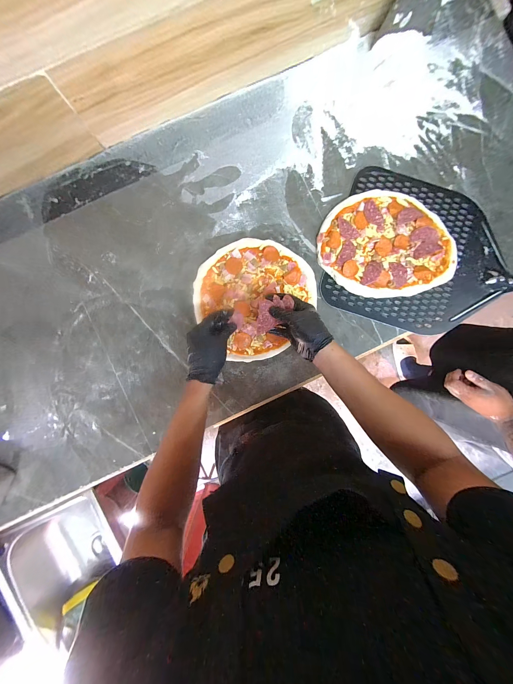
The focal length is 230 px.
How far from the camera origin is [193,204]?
558mm

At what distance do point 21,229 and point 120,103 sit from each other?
370mm

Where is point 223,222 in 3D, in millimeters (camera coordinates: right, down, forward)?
(-78, -286, 557)

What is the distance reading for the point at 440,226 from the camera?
21.17 inches

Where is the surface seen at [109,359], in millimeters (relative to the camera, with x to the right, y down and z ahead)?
(-347, 42, 552)

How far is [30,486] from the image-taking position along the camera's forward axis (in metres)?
0.55

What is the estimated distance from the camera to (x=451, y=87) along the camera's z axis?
0.56 meters

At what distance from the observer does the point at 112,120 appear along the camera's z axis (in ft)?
1.70

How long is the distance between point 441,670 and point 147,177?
3.046ft

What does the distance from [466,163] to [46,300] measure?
1.06 meters

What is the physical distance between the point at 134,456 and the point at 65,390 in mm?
225

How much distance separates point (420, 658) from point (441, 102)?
1.02m

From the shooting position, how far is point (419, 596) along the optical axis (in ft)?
0.96

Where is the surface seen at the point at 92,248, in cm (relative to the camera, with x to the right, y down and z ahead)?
(-39.0, -22.2, 55.5)

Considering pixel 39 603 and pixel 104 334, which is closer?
pixel 104 334

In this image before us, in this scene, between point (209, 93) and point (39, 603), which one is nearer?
point (209, 93)

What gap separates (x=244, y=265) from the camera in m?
0.55

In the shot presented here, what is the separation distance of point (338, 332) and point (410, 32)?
703 mm

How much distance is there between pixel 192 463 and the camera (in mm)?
397

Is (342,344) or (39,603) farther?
(39,603)

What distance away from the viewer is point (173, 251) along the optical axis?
554mm
